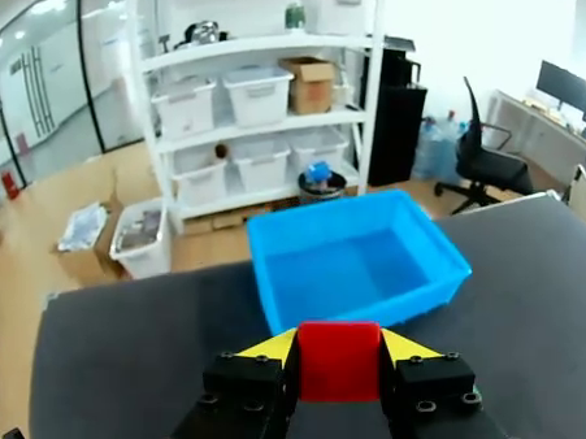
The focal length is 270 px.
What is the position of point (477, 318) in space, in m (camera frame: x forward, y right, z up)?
(0.279, 0.235, -0.130)

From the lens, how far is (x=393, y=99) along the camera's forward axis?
1404 millimetres

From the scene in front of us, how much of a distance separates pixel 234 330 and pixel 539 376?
1.292 ft

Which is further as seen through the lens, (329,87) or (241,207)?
(241,207)

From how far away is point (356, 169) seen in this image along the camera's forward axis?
5.494ft

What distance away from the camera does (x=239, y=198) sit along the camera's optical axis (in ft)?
4.89

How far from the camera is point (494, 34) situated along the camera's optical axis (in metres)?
1.45

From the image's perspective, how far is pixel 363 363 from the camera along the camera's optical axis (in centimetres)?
10.8

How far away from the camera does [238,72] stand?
1282 millimetres

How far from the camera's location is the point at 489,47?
1.53m

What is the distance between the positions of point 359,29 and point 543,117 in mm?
1732

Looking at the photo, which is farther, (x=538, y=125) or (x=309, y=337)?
(x=538, y=125)

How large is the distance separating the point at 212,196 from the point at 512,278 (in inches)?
55.54

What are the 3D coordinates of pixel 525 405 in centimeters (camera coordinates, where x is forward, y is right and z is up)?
(17.2, 25.7, -22.0)

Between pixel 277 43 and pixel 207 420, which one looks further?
pixel 277 43

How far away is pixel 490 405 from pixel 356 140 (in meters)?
1.52

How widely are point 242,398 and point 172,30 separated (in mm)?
1747

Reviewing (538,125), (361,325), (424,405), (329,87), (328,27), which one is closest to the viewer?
(424,405)

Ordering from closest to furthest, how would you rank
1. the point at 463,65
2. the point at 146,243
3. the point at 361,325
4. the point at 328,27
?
the point at 361,325
the point at 328,27
the point at 146,243
the point at 463,65

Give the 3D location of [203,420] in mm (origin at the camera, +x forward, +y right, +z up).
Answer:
(65, -31, -61)

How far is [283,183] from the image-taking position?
152.2cm

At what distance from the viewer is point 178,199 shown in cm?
149.4

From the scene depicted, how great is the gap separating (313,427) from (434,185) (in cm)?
191.2
